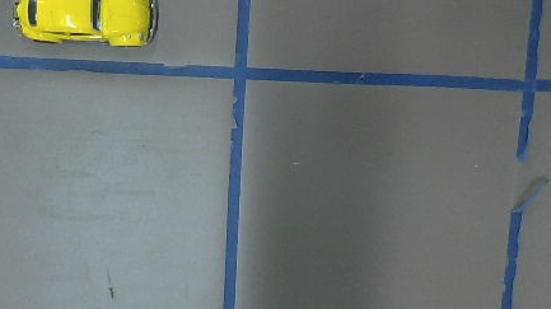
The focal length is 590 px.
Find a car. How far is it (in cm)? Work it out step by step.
Position in the image: (117, 15)
Endpoints: (13, 10), (157, 17)
Size in pixels = √((157 − 13)² + (17 − 10)²) = 144 px
True size ≈ 11.1 cm
Depth = focal length × true size / size in pixels = 590 × 11.1 / 144 = 45.5 cm
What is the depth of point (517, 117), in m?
0.494
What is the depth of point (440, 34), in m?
0.485
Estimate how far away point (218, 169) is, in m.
0.495
